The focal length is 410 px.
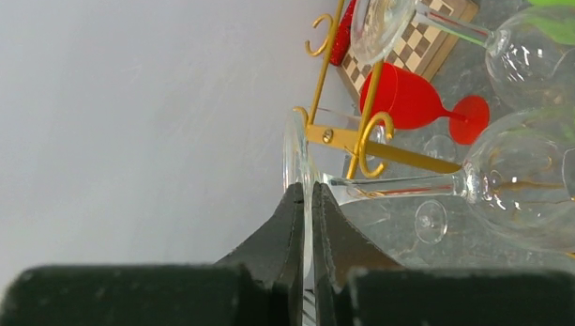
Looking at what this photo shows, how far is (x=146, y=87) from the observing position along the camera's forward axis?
797 millimetres

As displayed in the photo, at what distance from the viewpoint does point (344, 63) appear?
921 mm

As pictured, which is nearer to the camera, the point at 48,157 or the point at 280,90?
the point at 48,157

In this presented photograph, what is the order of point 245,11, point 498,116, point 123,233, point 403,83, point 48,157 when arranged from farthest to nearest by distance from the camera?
point 245,11 > point 123,233 > point 48,157 > point 498,116 > point 403,83

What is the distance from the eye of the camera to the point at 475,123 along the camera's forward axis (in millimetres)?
566

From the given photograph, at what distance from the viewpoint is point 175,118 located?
2.693ft

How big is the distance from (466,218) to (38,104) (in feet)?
2.400

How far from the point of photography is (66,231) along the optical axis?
2.487 ft

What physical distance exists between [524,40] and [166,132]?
2.317 feet

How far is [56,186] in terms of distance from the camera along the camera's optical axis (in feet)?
2.458

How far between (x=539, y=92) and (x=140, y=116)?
720mm

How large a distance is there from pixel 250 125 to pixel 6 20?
46.7 centimetres

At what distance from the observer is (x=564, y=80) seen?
0.696ft

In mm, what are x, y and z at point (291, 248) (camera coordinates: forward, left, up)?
(88, -1, -18)

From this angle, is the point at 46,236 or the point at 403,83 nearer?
the point at 403,83

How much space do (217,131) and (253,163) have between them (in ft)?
0.342

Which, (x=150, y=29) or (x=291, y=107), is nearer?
(x=150, y=29)

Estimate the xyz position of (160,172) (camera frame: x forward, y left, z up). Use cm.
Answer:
(81.4, 24.7, -1.7)

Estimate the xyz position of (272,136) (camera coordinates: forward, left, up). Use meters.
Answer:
(0.899, 0.032, 0.059)

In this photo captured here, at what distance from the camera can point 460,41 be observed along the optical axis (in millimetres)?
625

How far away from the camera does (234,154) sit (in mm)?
868

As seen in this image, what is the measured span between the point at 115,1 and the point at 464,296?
869 mm

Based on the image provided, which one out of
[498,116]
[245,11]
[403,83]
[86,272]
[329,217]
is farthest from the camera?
[245,11]
